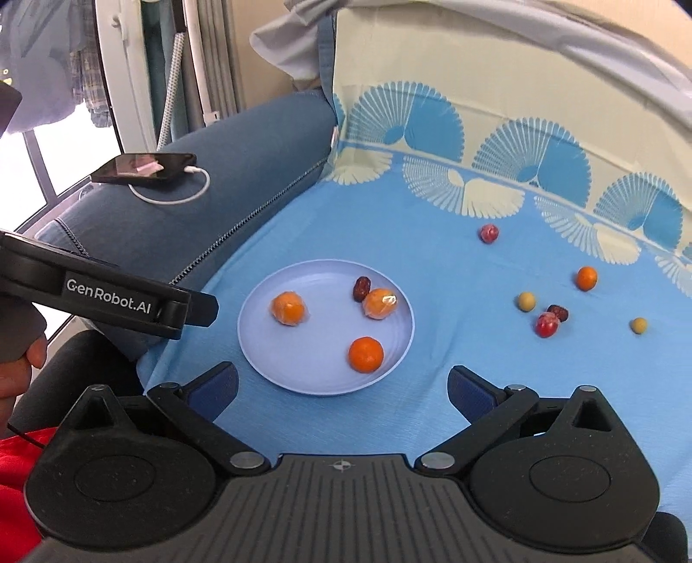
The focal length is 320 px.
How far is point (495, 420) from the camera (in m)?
0.071
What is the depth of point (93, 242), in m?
0.274
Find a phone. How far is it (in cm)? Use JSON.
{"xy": [130, 169], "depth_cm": 34.1}
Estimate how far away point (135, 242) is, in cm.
30.8
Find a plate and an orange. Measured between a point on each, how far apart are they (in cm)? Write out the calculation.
Plate: pixel (303, 358), depth ≈ 33.8 cm
Orange: pixel (366, 354), depth ≈ 31.6 cm
Offset across the image ≈ 6.6 cm
Depth offset = 33.8 - 31.6 = 2.2 cm
Straight-line distance = √(offset across the image² + depth offset²) = √(6.6² + 2.2²) = 7.0 cm
